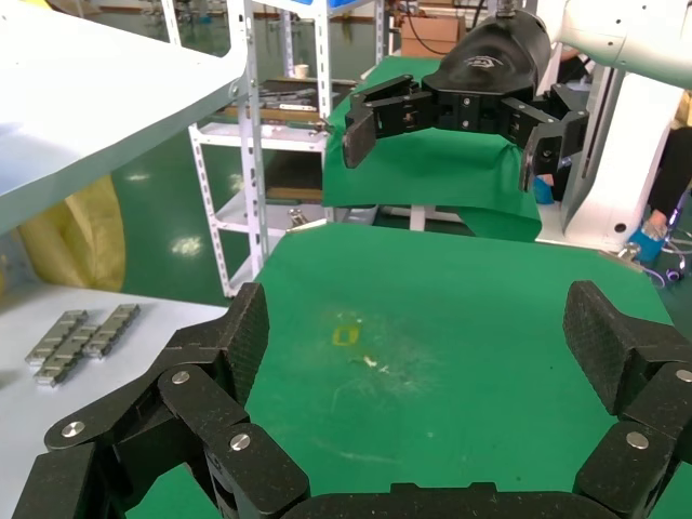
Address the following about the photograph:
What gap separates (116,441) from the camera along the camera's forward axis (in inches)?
3.81

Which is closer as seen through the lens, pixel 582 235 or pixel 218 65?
pixel 218 65

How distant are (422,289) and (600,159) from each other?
1.302 metres

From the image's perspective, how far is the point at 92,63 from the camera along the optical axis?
56.8 centimetres

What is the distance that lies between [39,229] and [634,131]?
1685 millimetres

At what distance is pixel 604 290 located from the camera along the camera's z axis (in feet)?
2.133

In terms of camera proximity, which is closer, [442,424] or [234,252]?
[442,424]

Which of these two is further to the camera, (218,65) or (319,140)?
(319,140)

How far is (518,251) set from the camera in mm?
736

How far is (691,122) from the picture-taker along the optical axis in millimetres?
1638

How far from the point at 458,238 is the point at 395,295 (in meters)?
0.196

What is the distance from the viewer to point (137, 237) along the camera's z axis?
7.385 feet

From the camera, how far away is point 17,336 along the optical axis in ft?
2.377

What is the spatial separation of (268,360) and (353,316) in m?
0.123

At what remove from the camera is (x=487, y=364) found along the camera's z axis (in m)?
0.530

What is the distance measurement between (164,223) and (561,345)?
7.025 ft

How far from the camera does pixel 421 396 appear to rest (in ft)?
1.617

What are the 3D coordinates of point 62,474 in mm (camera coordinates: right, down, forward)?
(-49, 38, 85)

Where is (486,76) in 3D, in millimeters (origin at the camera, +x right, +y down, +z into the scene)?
(91, -119, 300)

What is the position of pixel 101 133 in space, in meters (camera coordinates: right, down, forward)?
(-0.203, -0.105, 0.408)

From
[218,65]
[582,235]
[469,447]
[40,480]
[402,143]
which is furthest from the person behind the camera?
[582,235]

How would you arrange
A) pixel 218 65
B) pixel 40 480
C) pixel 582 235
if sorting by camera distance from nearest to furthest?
pixel 40 480
pixel 218 65
pixel 582 235

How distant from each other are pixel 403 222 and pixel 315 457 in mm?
1749
